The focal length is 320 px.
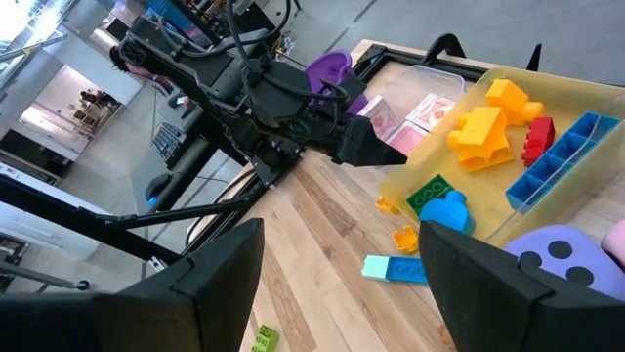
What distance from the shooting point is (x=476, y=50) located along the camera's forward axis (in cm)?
188.9

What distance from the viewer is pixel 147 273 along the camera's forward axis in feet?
9.65

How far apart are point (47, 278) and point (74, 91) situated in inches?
125.84

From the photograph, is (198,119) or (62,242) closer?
(198,119)

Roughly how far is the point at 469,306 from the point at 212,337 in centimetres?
6.1

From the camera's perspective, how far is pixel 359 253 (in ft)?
1.70

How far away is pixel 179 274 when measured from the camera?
66mm

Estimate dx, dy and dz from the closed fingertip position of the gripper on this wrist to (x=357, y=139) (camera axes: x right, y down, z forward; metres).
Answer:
(0.041, -0.062, 0.254)

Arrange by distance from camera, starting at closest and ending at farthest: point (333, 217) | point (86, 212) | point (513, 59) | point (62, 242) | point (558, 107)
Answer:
point (558, 107) < point (333, 217) < point (86, 212) < point (513, 59) < point (62, 242)

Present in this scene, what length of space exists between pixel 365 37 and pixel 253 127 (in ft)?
8.18

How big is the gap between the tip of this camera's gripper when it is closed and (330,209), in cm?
51.0

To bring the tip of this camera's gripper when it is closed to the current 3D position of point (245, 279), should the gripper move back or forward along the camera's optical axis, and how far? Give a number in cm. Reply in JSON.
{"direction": "back", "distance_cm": 2.3}

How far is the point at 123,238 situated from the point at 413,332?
25.01 inches

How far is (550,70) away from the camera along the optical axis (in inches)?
59.29

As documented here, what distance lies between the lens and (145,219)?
2.317ft

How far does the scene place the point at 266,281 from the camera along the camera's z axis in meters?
0.62

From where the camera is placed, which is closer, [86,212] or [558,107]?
[558,107]

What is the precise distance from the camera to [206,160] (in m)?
1.13

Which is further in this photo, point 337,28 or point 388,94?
point 337,28

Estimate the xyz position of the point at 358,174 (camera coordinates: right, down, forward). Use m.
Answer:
(0.090, -0.006, 0.620)

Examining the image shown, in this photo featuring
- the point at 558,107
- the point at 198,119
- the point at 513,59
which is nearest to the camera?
the point at 558,107

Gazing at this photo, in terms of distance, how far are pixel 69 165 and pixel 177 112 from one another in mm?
5588

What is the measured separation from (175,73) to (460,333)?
1.768 ft

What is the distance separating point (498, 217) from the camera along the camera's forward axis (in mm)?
409

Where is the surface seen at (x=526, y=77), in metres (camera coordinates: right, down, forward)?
(0.289, -0.135, 0.424)

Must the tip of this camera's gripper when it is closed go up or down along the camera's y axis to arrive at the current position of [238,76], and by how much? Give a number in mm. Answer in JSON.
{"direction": "up", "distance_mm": 147}

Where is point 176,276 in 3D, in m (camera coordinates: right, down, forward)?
(-0.028, 0.020, 0.065)
